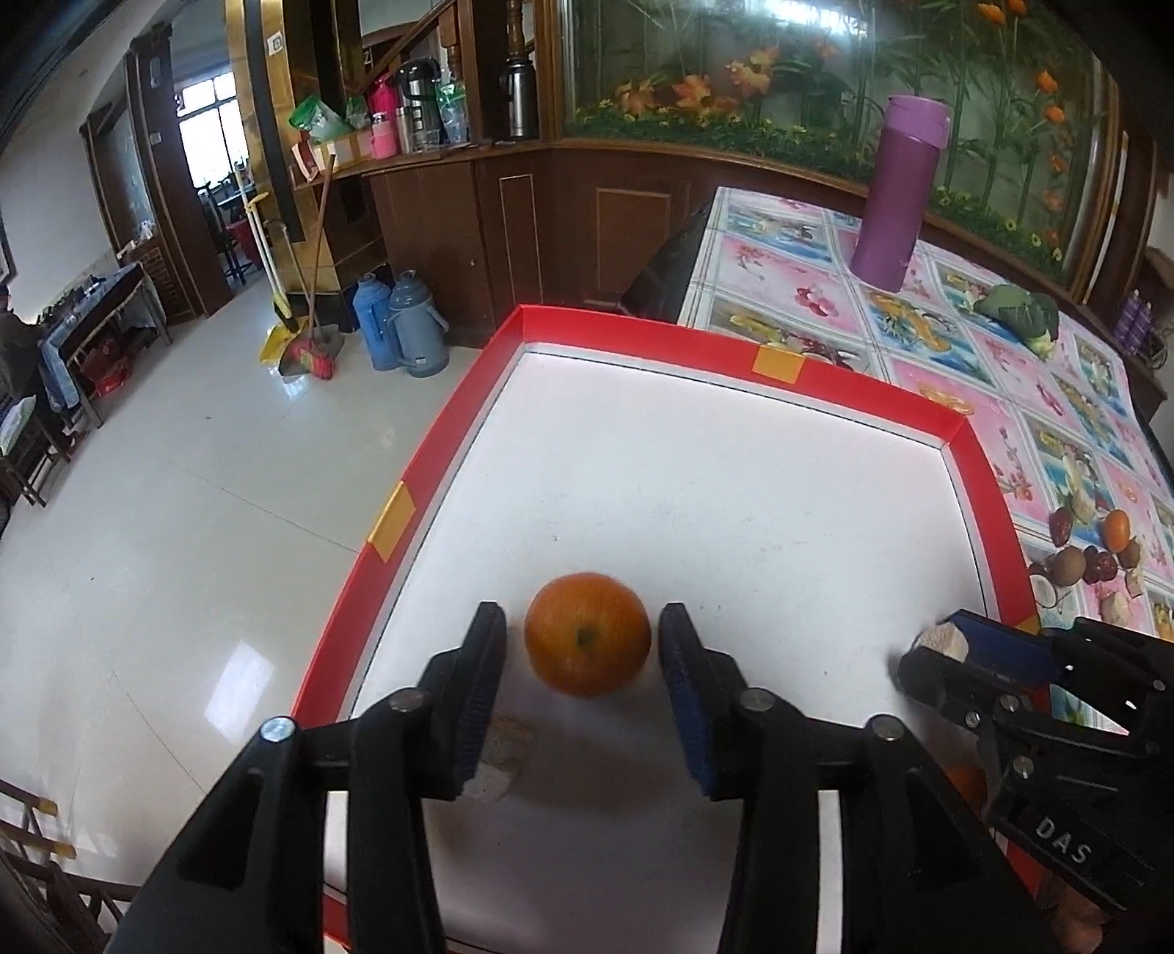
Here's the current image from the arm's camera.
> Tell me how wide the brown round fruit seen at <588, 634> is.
The brown round fruit seen at <588, 634> is approximately 31 millimetres in width.
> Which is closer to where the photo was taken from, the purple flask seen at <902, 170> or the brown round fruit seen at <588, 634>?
Checking the purple flask seen at <902, 170> against the brown round fruit seen at <588, 634>, the one with less depth is the brown round fruit.
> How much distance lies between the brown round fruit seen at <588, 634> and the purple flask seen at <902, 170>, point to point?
The segment joining the brown round fruit seen at <588, 634> and the purple flask seen at <902, 170> has a length of 472 millimetres.
